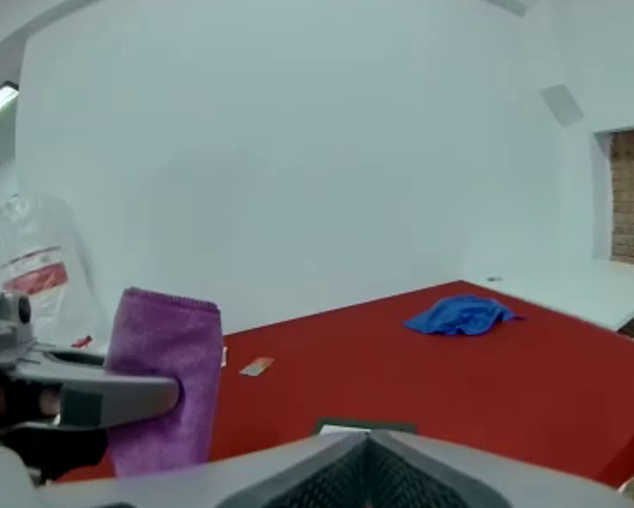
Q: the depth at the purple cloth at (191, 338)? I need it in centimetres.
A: Roughly 16.4 centimetres.
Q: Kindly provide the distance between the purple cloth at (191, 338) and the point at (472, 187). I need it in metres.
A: Estimated: 1.091 metres.
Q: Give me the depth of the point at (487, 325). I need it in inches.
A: Close to 20.7 inches.
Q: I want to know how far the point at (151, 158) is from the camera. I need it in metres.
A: Estimated at 0.793 metres.
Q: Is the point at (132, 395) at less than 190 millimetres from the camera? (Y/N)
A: Y
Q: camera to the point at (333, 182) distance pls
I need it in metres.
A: I'd estimate 0.871 metres.
